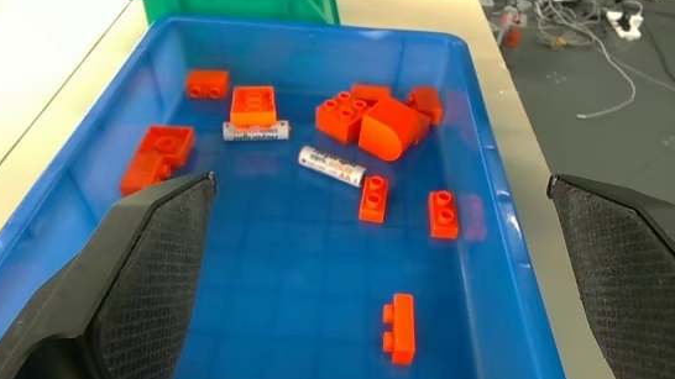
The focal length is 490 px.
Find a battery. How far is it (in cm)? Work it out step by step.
Pixel: (315, 159)
Edge pixels: (299, 153), (362, 178)
Apparent size = √((362 - 299)² + (178 - 153)²) = 68 px
Real size ≈ 4.6 cm
Depth = focal length × real size / apparent size = 490 × 4.6 / 68 = 33.1 cm
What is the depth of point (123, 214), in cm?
7.4
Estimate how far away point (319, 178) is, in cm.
32.3
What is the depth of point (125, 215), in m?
0.074
